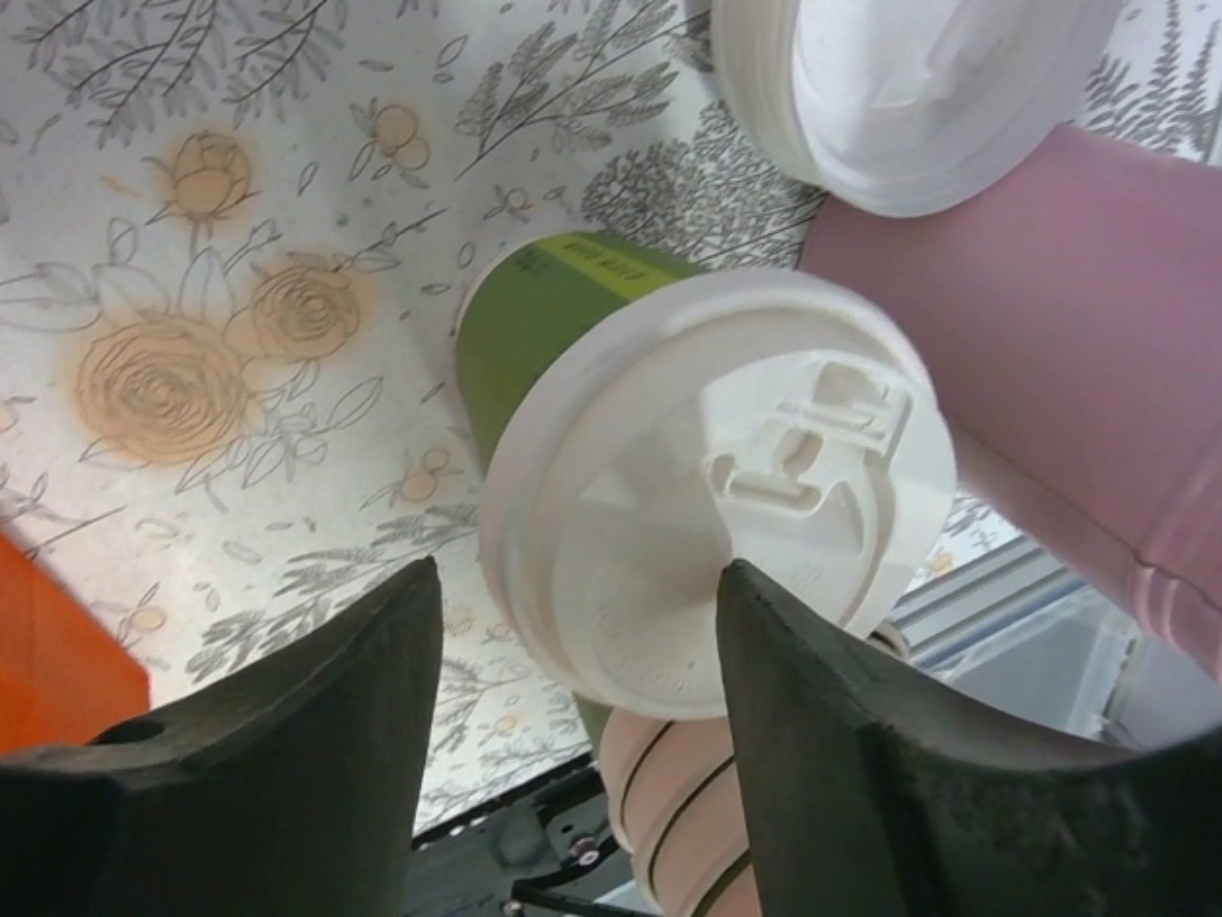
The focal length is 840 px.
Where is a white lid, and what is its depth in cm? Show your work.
Location: (898, 98)
Edge pixels: (731, 108), (1075, 108)
Apparent size = 1075 - 731 = 344 px
Real size ≈ 9.0 cm
Distance from the camera = focal length × real size / apparent size = 840 × 9.0 / 344 = 22.0 cm
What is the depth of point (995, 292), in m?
0.210
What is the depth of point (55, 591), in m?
0.229
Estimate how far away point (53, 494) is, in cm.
21.8
